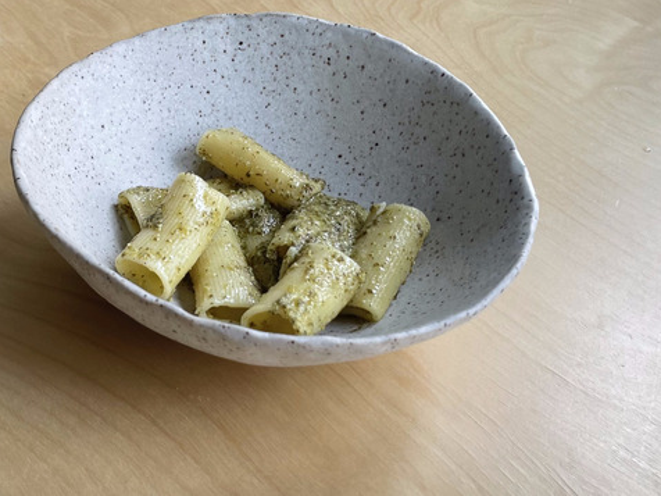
Check the length of the white speckled bowl at pixel (307, 127). Roughly is fine.
About 0.22m.
Is the white speckled bowl at pixel (307, 127) or is the pasta tube at pixel (174, 236) the farther one from the camera?
The white speckled bowl.
Does the width of the pasta tube at pixel (174, 236) exceed 0.01m?
Yes.
